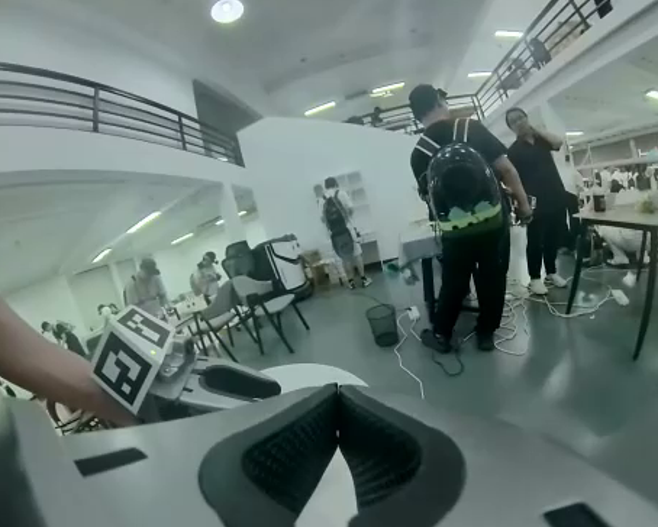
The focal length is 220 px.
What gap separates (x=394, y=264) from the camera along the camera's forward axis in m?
4.46

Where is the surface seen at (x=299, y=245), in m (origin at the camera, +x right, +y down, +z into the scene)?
(-0.709, -0.435, 5.193)

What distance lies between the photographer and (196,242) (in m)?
7.07

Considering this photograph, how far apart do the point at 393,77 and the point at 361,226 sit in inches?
282.23

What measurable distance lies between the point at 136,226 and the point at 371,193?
5.75 m

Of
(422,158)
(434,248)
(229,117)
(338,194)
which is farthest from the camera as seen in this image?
(229,117)

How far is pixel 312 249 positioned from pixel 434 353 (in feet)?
12.88

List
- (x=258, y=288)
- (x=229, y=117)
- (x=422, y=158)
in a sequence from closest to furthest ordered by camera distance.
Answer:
(x=422, y=158) → (x=258, y=288) → (x=229, y=117)

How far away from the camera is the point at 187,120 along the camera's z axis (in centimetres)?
385.2

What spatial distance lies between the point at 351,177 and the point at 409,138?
5.395ft

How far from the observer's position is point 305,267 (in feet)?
15.83

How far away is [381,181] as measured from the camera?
4.55 meters

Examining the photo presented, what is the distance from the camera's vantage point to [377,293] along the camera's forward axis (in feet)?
11.51

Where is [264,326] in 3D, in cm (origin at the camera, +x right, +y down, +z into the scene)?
(-110.5, 107.2, 357.2)

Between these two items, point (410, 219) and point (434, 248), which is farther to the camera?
point (410, 219)

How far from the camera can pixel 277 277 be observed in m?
4.17

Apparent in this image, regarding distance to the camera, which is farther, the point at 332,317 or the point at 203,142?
the point at 203,142

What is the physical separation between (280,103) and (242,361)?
27.019 ft

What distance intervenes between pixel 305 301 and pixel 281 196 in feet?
8.47

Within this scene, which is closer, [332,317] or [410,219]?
[332,317]

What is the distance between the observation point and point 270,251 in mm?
4146

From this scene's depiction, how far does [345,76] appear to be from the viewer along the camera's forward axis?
6.45 metres

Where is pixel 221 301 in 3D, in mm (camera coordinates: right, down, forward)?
(-1317, 460, 2494)
